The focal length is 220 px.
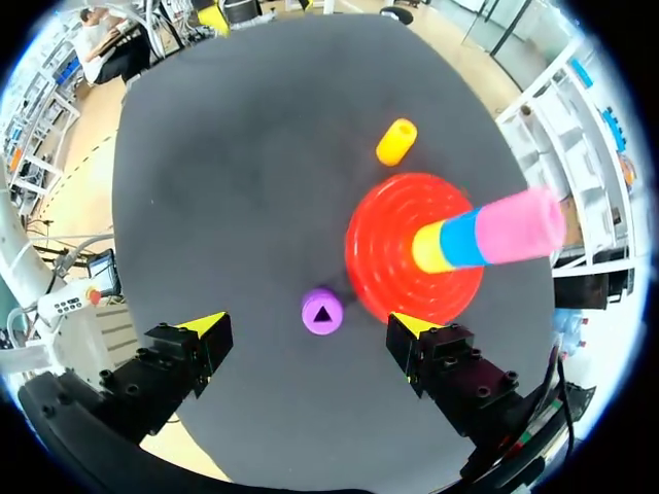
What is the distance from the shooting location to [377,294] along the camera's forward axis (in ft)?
0.609

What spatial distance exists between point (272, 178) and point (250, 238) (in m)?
0.068

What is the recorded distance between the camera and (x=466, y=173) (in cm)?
23.1

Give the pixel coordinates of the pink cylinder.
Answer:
(515, 225)

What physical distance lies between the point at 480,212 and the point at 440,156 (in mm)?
165

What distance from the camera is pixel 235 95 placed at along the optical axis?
245 mm

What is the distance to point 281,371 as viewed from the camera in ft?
0.644

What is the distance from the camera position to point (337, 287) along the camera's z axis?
210mm

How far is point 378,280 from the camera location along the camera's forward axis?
18.8cm

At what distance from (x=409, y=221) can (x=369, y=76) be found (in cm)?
23.5

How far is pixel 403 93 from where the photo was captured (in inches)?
9.79

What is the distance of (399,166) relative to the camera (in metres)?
0.230

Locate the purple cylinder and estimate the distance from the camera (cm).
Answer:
[322, 311], 15.8 cm

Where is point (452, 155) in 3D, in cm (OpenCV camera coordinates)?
(18.0, -11.3, 23.4)

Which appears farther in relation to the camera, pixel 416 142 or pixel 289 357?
pixel 416 142

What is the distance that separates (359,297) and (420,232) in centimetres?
8.7

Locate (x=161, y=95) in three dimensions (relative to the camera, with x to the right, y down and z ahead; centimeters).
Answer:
(-28.2, -26.3, 24.9)

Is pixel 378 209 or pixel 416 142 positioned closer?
pixel 378 209
